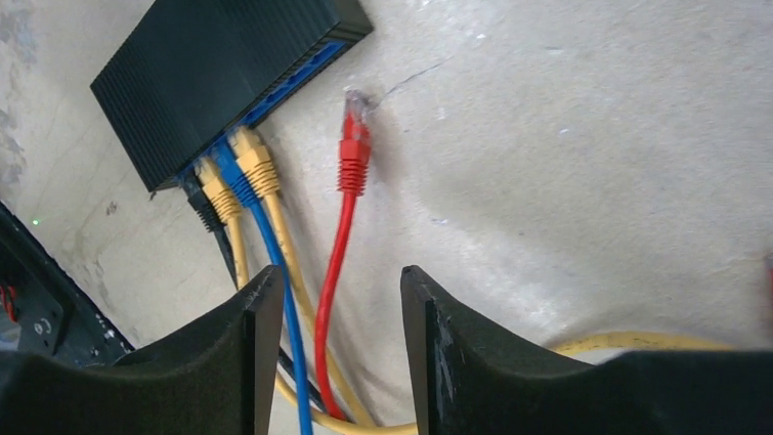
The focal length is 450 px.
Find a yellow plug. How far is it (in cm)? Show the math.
Position in the image: (250, 149)
Endpoints: (238, 128), (271, 194)
Span in the image = √((271 − 238)² + (194 − 128)²) = 74 px
Real span ≈ 3.4 cm
Distance = focal length × real span / span in the image = 450 × 3.4 / 74 = 20.7 cm
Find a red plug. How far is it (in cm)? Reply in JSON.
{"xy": [355, 146], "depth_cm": 18.0}
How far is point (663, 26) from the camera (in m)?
0.14
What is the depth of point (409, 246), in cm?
20.2
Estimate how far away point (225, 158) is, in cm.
21.6
